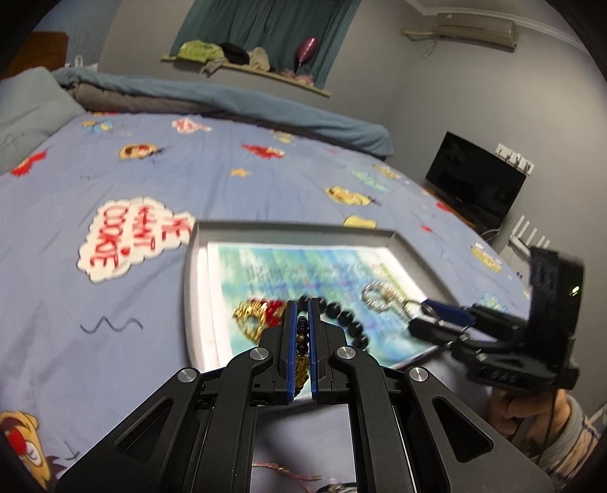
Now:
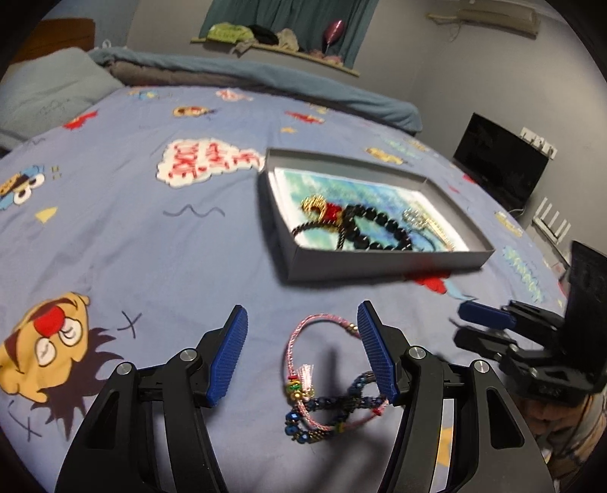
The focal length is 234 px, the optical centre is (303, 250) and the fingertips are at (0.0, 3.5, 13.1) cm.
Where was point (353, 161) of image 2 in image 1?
[303, 226]
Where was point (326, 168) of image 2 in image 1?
[271, 237]
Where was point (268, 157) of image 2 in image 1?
[198, 231]
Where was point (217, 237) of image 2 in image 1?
[134, 363]
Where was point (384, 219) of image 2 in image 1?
[336, 310]
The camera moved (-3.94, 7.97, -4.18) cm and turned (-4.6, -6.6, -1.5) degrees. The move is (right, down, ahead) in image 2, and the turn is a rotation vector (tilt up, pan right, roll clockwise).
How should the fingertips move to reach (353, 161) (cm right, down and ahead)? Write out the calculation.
Match in image 1: (303, 226)
Lens distortion: too large to triangulate
Estimated depth ~ 32.5 cm
Right of the camera ~ 7.4 cm
Down from the camera ~ -13.3 cm
Offset = (right, down, depth) - fingertips = (7.4, -13.3, 32.5) - (0.0, 3.5, 13.1) = (7.4, -16.8, 19.4) cm
Between the fingers? no
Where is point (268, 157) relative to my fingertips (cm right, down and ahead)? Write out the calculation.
Match in image 1: (198, 231)
Lens distortion: too large to triangulate
Estimated depth ~ 28.7 cm
Right of the camera ~ -4.6 cm
Down from the camera ~ -12.3 cm
Offset = (right, down, depth) - fingertips = (-4.6, -12.3, 28.7) - (0.0, 3.5, 13.1) = (-4.6, -15.8, 15.6) cm
Between the fingers? no
